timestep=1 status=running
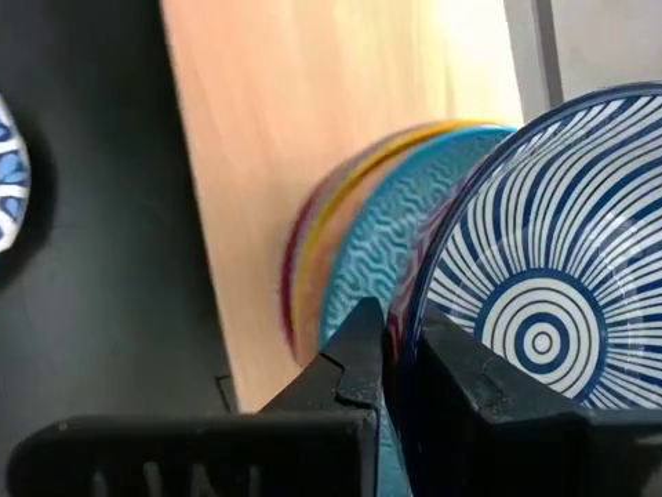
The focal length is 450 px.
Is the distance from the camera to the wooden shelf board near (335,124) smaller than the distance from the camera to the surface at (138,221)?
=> yes
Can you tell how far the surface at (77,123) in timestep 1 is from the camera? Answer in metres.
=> about 0.329 m
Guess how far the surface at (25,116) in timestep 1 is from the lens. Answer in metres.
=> about 0.319 m
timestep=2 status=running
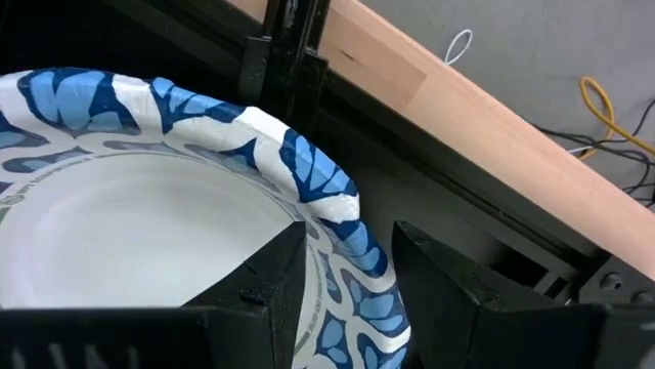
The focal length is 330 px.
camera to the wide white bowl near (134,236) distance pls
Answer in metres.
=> about 0.133 m
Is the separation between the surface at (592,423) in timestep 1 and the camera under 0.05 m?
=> yes
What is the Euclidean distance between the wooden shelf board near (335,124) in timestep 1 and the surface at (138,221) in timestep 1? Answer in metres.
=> about 0.185 m
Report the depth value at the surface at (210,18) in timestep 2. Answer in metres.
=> about 0.112 m
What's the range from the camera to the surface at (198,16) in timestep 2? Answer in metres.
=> about 0.112 m
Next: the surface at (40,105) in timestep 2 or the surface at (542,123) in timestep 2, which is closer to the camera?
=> the surface at (40,105) in timestep 2
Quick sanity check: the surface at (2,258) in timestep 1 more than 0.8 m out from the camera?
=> no
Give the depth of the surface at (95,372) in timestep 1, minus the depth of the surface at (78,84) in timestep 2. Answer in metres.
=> 0.244 m
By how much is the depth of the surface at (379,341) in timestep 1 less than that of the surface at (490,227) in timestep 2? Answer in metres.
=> 0.062 m
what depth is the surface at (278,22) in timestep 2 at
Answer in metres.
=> about 0.104 m
